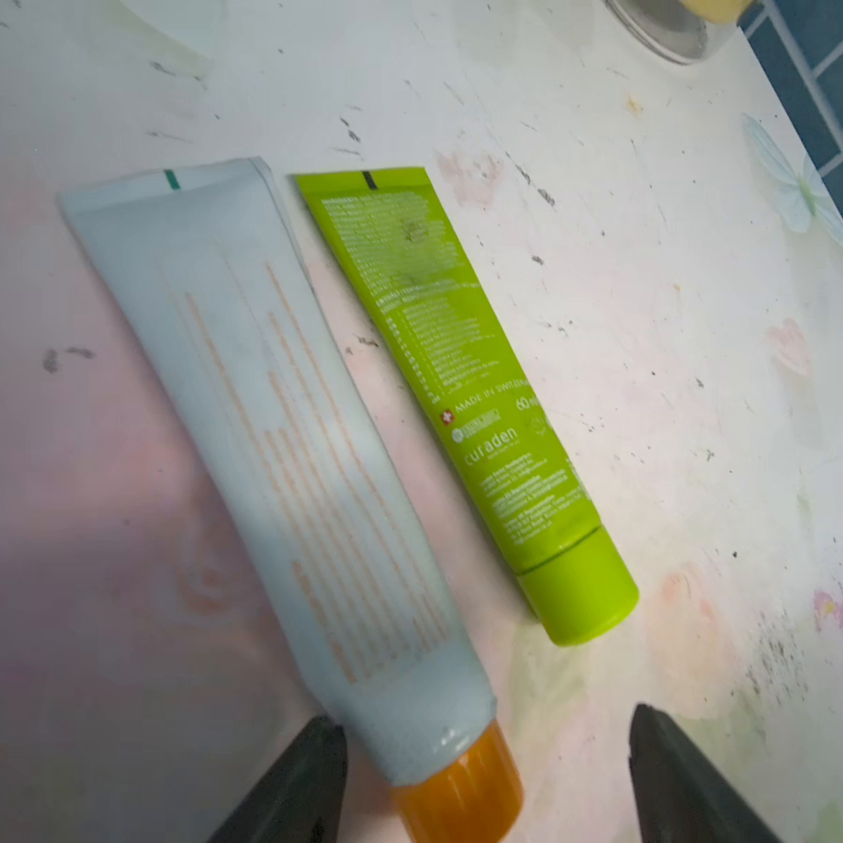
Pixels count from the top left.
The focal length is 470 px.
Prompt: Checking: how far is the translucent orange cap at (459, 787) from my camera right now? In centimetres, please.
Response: 9.8 centimetres

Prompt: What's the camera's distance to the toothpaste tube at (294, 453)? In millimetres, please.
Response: 112 millimetres

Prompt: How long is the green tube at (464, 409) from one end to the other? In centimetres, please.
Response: 15.3 centimetres

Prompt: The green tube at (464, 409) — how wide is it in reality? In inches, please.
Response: 1.3 inches

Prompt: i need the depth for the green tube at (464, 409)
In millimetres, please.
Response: 136 millimetres

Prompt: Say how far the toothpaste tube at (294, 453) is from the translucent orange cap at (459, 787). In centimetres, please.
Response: 7.7 centimetres

